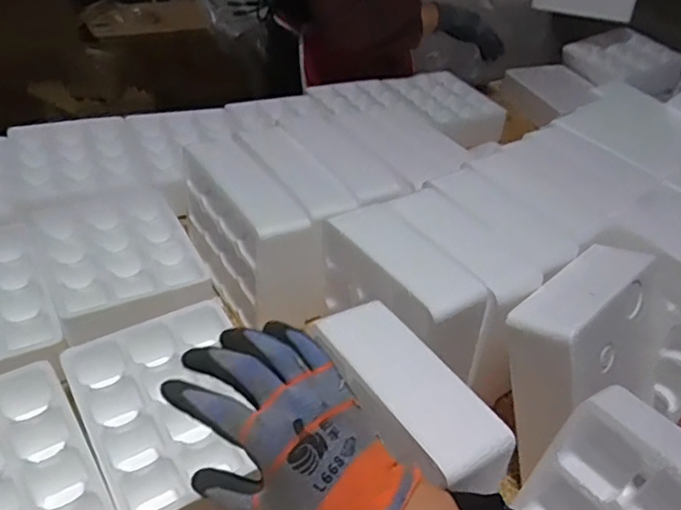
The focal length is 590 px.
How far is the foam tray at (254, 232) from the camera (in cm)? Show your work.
Edges: (205, 142), (301, 326)
Real span ≈ 27.8 cm
Span in pixels = √((301 - 205)² + (326 - 142)²) = 208 px
Depth = focal length · real span / span in pixels = 590 · 27.8 / 208 = 78.9 cm
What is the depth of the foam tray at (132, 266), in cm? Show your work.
Edges: (44, 282), (185, 233)
Real span ≈ 20.6 cm
Span in pixels = √((185 - 44)² + (282 - 233)²) = 149 px
Depth = focal length · real span / span in pixels = 590 · 20.6 / 149 = 81.6 cm
